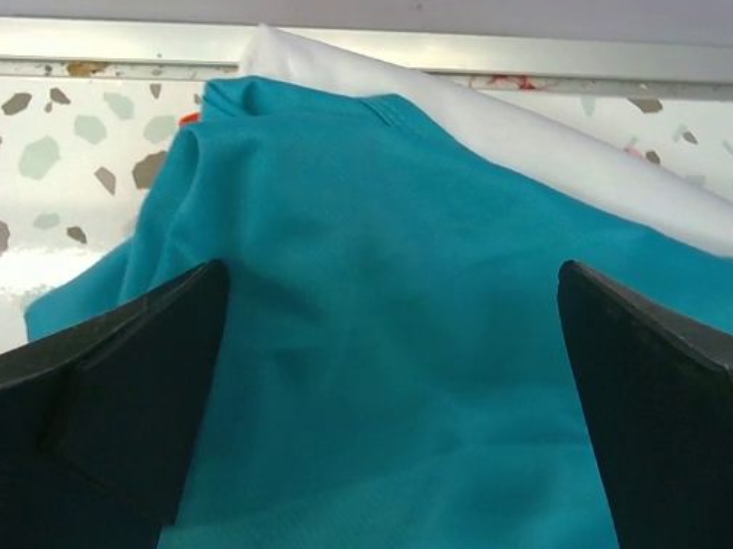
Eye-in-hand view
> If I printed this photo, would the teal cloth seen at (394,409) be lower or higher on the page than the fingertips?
Lower
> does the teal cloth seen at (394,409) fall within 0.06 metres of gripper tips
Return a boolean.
True
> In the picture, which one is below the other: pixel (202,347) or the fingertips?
Pixel (202,347)
